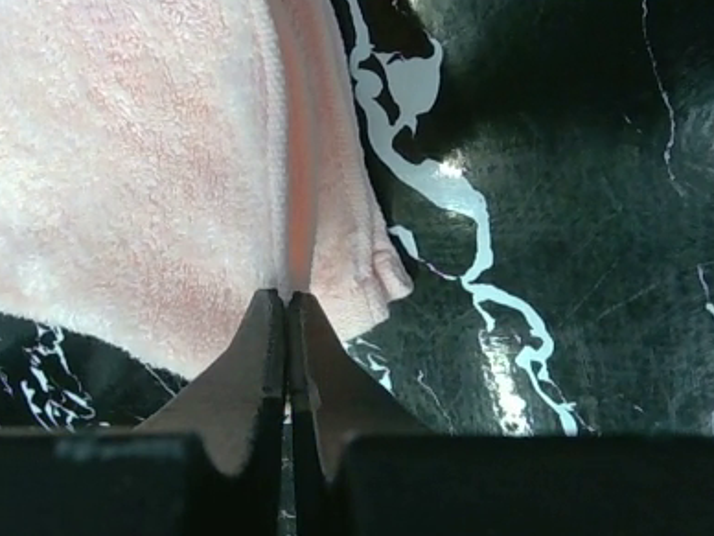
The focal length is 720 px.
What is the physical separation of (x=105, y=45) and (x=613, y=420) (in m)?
0.166

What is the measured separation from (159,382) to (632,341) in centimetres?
17.5

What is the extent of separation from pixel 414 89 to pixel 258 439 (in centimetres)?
10.8

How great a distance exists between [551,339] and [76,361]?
0.198m

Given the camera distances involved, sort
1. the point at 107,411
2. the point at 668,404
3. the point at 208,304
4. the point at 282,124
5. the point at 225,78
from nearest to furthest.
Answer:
the point at 282,124 < the point at 225,78 < the point at 668,404 < the point at 208,304 < the point at 107,411

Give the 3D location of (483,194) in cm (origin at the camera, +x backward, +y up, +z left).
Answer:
(-17.5, 1.8, -3.0)

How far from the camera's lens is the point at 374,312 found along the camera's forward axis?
19.6cm

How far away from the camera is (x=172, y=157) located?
192 mm

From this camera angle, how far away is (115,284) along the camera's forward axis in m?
0.229

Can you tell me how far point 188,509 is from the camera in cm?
3.8

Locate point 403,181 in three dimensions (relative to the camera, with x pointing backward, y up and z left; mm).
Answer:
(-181, 22, -11)

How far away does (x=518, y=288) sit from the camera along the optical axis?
0.187 m

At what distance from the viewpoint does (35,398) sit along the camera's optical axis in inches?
13.03

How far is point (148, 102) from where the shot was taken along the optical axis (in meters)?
0.184

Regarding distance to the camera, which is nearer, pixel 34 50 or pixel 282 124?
pixel 282 124

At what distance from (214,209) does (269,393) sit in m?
0.111

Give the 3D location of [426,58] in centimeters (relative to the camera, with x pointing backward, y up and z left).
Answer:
(-16.0, 4.7, -1.5)

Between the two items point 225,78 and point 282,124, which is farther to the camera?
point 225,78

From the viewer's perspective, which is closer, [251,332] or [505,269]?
[251,332]

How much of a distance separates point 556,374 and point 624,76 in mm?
85

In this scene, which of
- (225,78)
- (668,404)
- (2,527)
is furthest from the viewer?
(668,404)

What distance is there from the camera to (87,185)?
8.28 inches

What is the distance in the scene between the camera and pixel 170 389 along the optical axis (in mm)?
279
